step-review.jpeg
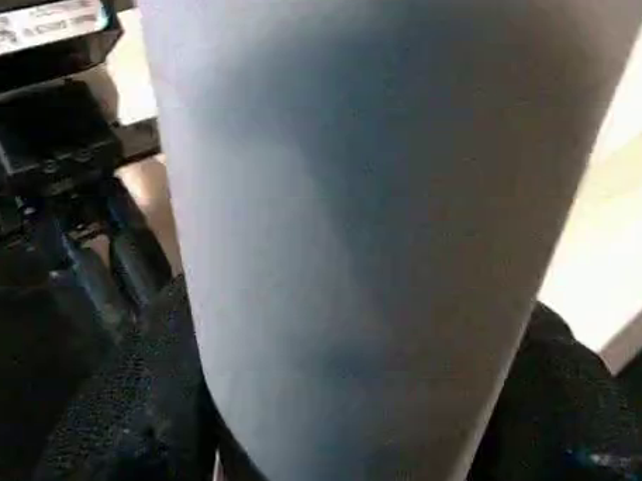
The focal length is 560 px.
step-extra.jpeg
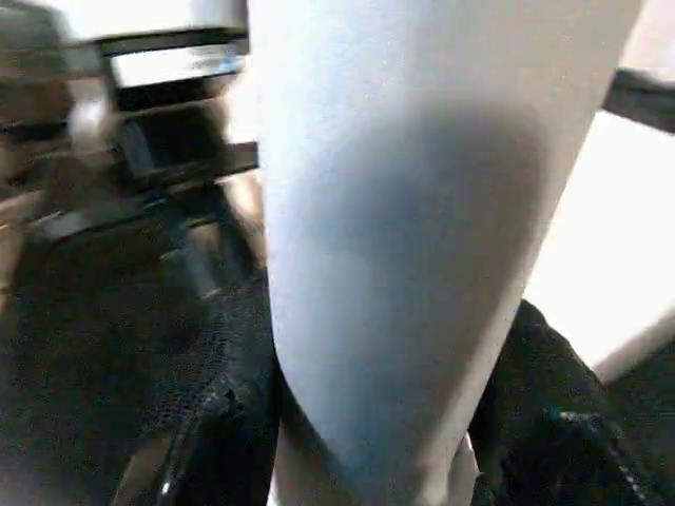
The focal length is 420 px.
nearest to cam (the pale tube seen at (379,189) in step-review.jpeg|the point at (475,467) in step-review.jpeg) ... the pale tube seen at (379,189) in step-review.jpeg
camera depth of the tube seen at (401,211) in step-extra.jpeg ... 1.9 inches
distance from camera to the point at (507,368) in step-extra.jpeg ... 2.7 inches
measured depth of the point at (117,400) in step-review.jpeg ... 2.6 inches
